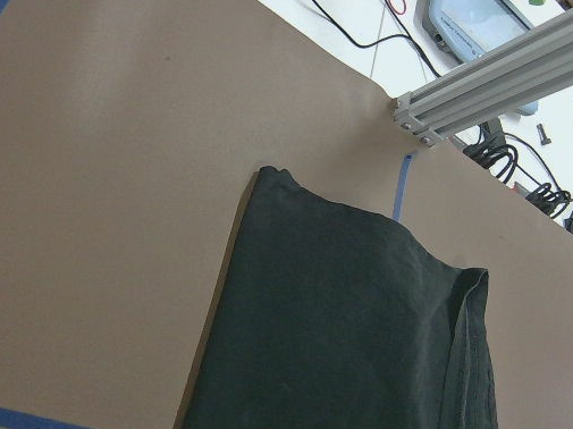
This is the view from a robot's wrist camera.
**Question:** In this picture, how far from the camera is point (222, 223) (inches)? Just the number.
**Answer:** 17.2

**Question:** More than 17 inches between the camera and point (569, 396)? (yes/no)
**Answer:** Yes

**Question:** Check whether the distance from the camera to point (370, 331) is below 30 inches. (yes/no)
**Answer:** Yes

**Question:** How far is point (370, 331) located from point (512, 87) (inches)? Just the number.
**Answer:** 10.6

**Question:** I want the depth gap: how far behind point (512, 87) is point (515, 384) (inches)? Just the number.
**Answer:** 4.6

